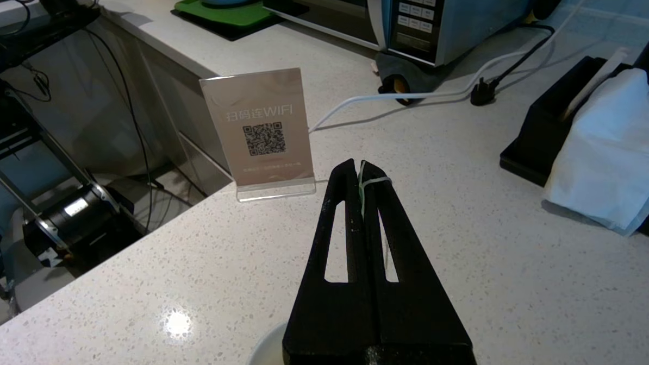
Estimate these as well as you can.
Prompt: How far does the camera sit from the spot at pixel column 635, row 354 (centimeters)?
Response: ~28.6 cm

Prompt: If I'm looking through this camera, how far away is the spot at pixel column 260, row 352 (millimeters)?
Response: ~219 mm

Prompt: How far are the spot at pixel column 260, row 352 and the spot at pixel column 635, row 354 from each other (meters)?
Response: ~0.310 m

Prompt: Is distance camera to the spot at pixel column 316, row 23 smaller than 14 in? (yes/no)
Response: No

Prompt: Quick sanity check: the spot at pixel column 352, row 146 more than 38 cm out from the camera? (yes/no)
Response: Yes

